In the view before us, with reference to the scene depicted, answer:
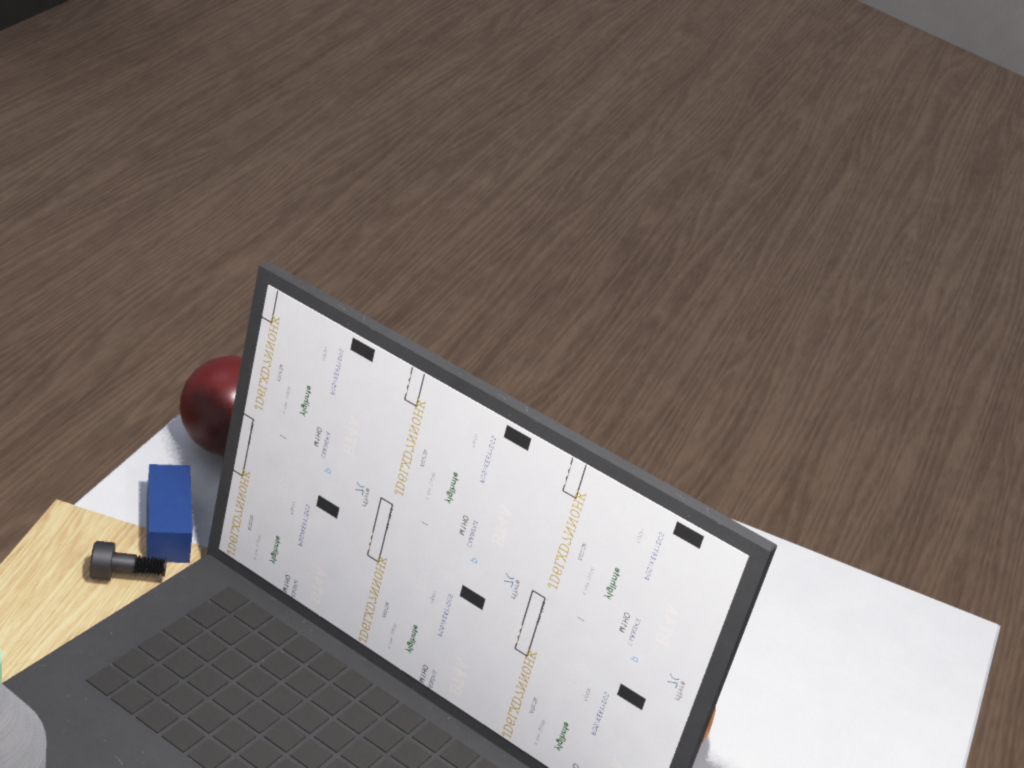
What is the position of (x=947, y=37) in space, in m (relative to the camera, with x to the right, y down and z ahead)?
(1.034, -0.823, 3.906)

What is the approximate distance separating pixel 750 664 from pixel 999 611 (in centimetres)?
120.9

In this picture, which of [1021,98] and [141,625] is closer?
[141,625]

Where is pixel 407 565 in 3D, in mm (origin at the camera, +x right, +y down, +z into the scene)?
(-57, 100, 905)

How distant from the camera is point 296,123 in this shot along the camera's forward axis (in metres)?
2.922

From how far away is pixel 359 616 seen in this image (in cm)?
93.7

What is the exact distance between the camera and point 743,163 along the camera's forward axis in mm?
3125

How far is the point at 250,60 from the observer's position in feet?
10.196

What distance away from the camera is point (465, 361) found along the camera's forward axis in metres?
2.382

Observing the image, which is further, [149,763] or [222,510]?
[222,510]

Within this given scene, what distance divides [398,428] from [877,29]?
3267 millimetres

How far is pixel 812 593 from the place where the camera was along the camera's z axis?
1.089 metres

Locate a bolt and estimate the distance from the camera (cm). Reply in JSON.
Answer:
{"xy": [121, 562], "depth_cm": 97.0}

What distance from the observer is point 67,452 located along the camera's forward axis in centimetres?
204.7

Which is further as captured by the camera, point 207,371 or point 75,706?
point 207,371

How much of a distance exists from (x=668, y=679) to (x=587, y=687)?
0.051 metres

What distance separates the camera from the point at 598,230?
2793 mm

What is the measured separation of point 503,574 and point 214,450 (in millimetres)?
285
